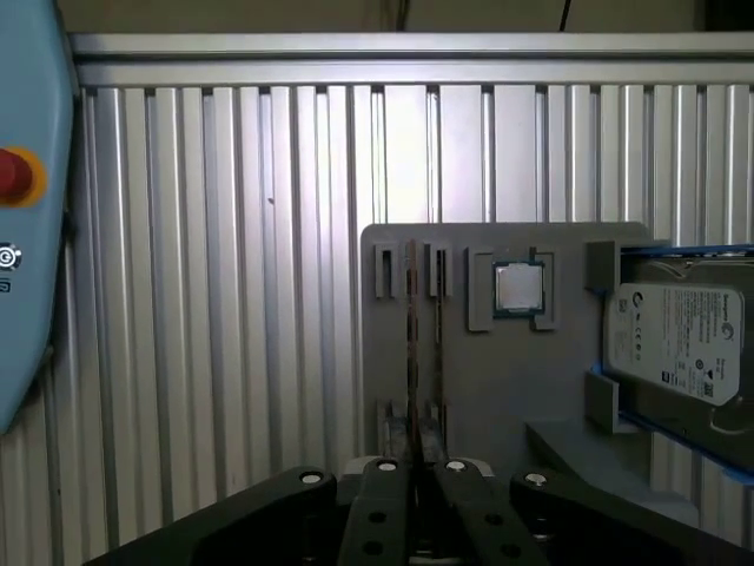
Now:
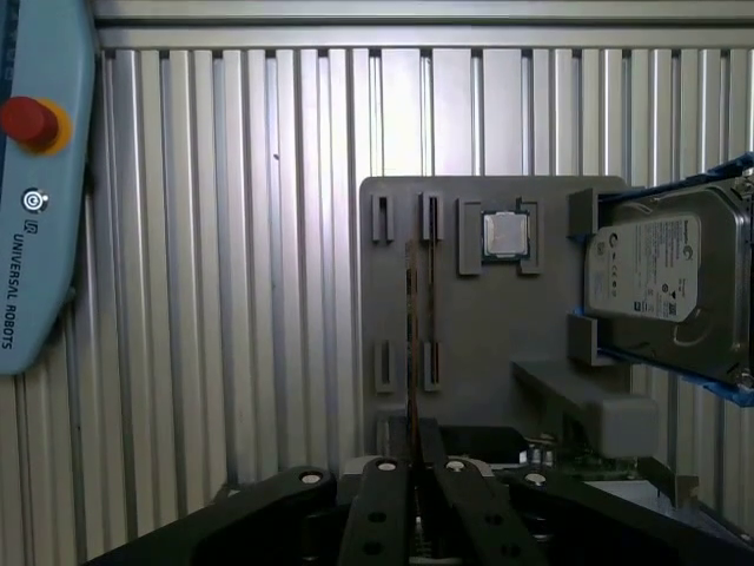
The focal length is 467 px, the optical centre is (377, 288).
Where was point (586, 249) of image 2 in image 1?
[605, 303]
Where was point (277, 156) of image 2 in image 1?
[272, 200]
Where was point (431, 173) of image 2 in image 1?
[438, 218]
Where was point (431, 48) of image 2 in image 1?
[438, 85]
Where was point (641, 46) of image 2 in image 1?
[664, 82]
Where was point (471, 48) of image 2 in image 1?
[482, 85]
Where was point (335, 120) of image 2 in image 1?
[334, 162]
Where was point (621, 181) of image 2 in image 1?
[645, 229]
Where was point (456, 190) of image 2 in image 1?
[465, 238]
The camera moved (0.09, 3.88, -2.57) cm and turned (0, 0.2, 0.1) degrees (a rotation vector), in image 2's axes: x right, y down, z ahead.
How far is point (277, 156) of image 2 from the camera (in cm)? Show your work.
Match in image 1: (272, 200)
Lens distortion: small
Corrected for the turn = (272, 200) rotated by (0, -0.2, -0.1) degrees = (270, 200)
Parallax in y = 200 − 156 = 44 px
Pixels from centre = 200 − 288 = -88 px
Depth = (focal length × move down − pixels from centre × move ahead) ÷ parallax = (467 × 3.88 − (-88) × (-2.57)) ÷ 44 = (1811.96 − 226.16) ÷ 44 = 1585.8 ÷ 44 = 36.0 cm
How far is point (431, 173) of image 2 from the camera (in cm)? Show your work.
Match in image 1: (438, 218)
Lens distortion: small
Corrected for the turn = (438, 218) rotated by (0, -0.2, -0.1) degrees = (436, 218)
Parallax in y = 218 − 173 = 45 px
Pixels from centre = 218 − 288 = -70 px
Depth = (focal length × move down − pixels from centre × move ahead) ÷ parallax = (467 × 3.88 − (-70) × (-2.57)) ÷ 45 = (1811.96 − 179.9) ÷ 45 = 1632.06 ÷ 45 = 36.3 cm
